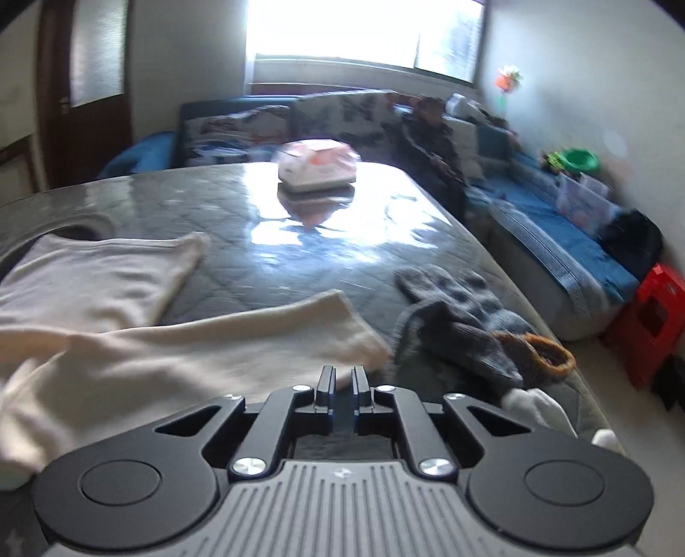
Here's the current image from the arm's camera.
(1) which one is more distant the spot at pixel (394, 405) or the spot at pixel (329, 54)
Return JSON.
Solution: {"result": "spot at pixel (329, 54)"}
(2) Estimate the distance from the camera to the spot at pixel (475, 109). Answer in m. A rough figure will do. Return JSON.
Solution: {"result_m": 1.9}
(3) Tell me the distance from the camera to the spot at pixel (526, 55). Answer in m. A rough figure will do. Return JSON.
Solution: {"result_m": 1.6}
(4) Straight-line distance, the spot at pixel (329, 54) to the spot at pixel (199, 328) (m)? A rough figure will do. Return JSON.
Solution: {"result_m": 2.8}
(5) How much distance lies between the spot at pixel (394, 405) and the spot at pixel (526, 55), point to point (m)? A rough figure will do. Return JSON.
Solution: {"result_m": 2.9}
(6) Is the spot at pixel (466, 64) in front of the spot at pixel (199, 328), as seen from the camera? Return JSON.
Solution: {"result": false}
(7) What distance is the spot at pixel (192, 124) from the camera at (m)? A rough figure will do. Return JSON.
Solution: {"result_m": 1.5}
